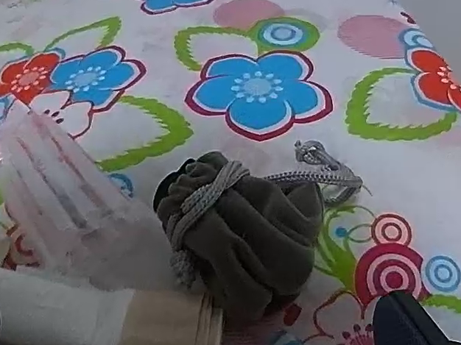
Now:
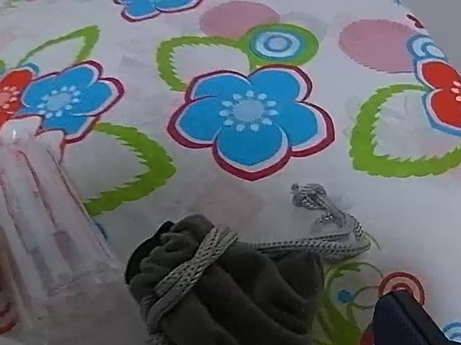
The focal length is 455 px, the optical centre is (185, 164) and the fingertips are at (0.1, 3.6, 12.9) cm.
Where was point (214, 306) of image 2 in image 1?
[231, 220]
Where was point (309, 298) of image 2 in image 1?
[312, 218]
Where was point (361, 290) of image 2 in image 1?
[355, 227]
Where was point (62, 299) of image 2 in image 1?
[91, 231]
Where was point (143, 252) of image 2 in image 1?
[170, 180]
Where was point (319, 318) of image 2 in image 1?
[320, 248]
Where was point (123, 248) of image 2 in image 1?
[146, 194]
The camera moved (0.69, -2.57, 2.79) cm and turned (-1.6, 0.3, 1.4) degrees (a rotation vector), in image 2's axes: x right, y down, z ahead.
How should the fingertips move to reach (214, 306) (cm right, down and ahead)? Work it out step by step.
Same point in image 1: (231, 220)
Lens distortion: small
Corrected for the turn = (231, 220) rotated by (1.6, -0.3, -1.4) degrees = (230, 206)
Disparity in y = 206 − 306 = -100 px
Pixels from centre = 206 − 164 = 42 px
Depth = (focal length × move down − pixels from centre × move ahead) / disparity = (455 × (-2.57) − 42 × 2.79) / (-100) = (-1169.35 − 117.18) / (-100) = -1286.53 / (-100) = 12.9 cm
Right of the camera ≈ 0.9 cm
Down from the camera ≈ 4.2 cm
From the fingertips = (right, down, depth) − fingertips = (0.9, 4.2, 12.9) − (0.1, 3.6, 12.9) = (0.8, 0.6, 0.0) cm
Between the fingers? yes
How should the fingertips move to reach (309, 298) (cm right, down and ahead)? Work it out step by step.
Same point in image 1: (312, 218)
Lens distortion: noticeable, but triangulation still works here
Corrected for the turn = (312, 218) rotated by (1.6, -0.3, -1.4) degrees = (310, 202)
Disparity in y = 202 − 298 = -96 px
Pixels from centre = 202 − 164 = 38 px
Depth = (focal length × move down − pixels from centre × move ahead) / disparity = (455 × (-2.57) − 38 × 2.79) / (-96) = (-1169.35 − 106.02) / (-96) = -1275.37 / (-96) = 13.3 cm
Right of the camera ≈ 3.9 cm
Down from the camera ≈ 4.2 cm
From the fingertips = (right, down, depth) − fingertips = (3.9, 4.2, 13.3) − (0.1, 3.6, 12.9) = (3.8, 0.6, 0.4) cm
Between the fingers? maybe
